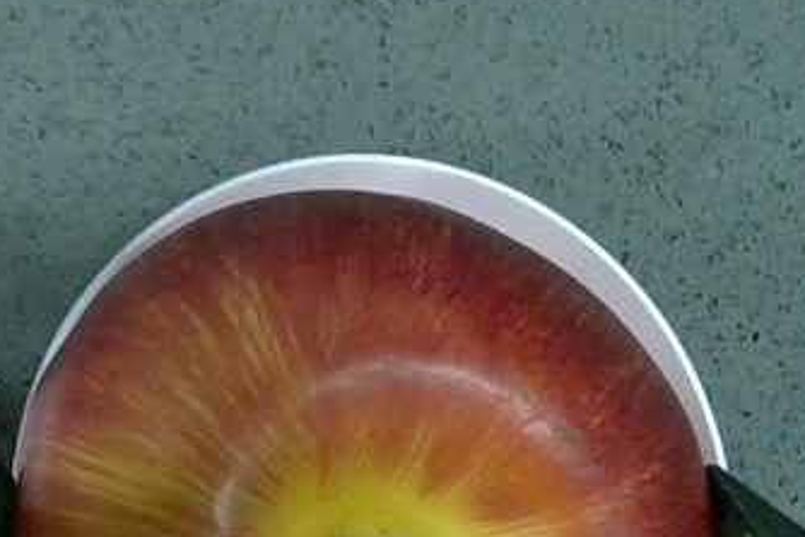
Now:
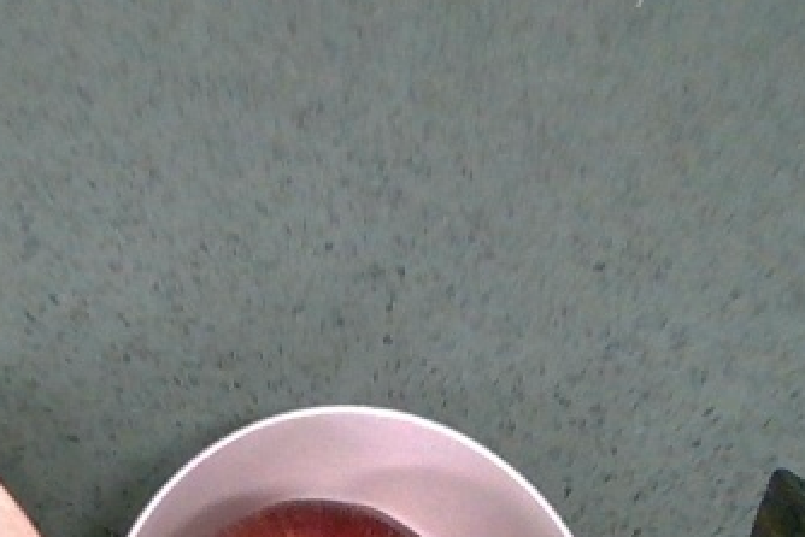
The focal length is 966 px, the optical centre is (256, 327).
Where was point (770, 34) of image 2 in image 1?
out of view
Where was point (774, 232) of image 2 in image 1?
out of view
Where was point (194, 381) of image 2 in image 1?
[134, 155]
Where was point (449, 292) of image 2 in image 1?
[459, 15]
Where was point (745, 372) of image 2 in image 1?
out of view
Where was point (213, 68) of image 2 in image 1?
out of view
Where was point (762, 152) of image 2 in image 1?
out of view
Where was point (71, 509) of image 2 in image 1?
out of view
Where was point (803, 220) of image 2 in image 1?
out of view
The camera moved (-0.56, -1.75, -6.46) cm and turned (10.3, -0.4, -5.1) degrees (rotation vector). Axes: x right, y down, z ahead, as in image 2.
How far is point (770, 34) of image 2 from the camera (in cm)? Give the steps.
Same point in image 1: out of view, so can't triangulate
Depth by eye ≈ 39.3 cm
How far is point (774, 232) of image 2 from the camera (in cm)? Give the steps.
Same point in image 1: out of view, so can't triangulate
Depth by eye ≈ 34.7 cm
